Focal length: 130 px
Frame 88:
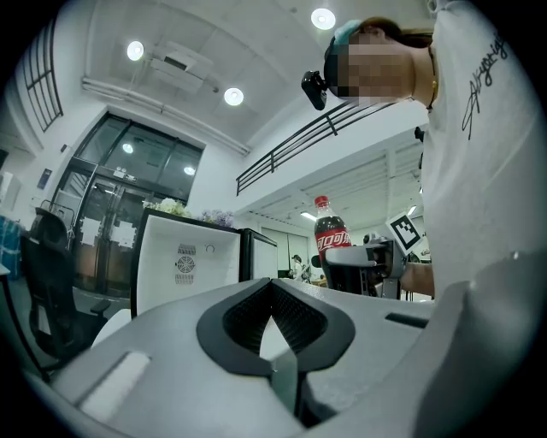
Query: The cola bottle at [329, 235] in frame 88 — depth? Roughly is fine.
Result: 0.2 metres
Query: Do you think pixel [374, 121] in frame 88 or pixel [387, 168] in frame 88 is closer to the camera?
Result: pixel [374, 121] in frame 88
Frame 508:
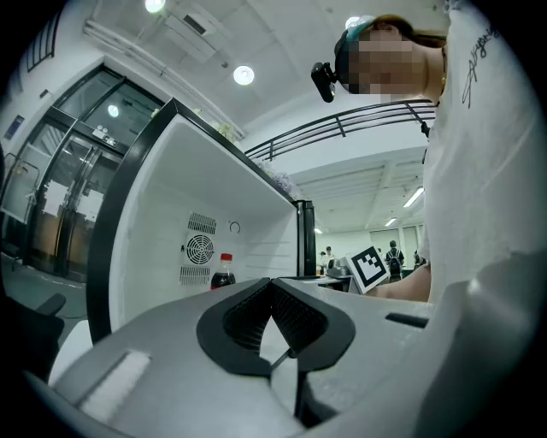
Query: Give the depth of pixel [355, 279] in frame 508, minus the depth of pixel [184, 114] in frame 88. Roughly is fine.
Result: -2.5 metres
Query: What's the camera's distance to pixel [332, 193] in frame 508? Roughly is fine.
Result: 3.0 metres
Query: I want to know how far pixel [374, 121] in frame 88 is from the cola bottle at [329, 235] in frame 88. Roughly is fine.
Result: 2.5 metres
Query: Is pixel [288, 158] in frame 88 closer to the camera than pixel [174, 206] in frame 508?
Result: no
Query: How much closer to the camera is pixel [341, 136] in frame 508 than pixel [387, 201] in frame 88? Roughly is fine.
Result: 1.2 metres
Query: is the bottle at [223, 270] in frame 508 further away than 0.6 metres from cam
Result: no
